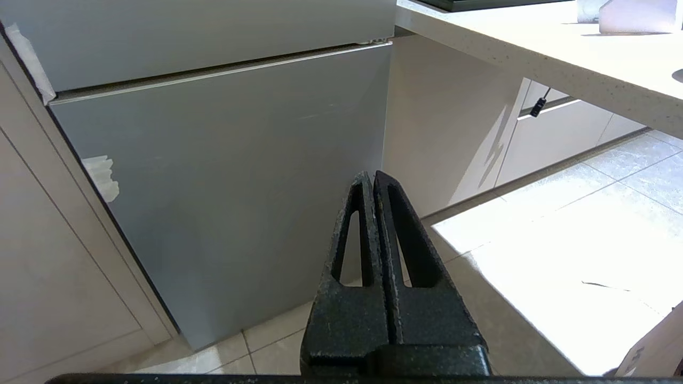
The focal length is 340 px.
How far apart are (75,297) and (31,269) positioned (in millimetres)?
125

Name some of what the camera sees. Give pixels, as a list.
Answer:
- bottom door (224,202)
- tiled floor (560,240)

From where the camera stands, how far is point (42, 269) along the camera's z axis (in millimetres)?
726

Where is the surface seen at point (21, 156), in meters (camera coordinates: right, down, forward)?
(-0.559, -0.060, 0.596)

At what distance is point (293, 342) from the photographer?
44.15 inches

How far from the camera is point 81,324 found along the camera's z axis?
2.808ft

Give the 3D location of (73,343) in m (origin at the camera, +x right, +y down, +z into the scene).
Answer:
(-0.693, 0.394, 0.878)

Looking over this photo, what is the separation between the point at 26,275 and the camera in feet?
2.353

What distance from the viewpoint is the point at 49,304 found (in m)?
0.782

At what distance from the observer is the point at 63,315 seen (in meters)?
0.817

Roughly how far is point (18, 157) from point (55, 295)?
14.16 inches

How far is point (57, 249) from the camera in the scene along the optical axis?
71.8 centimetres

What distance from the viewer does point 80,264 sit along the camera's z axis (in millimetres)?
762
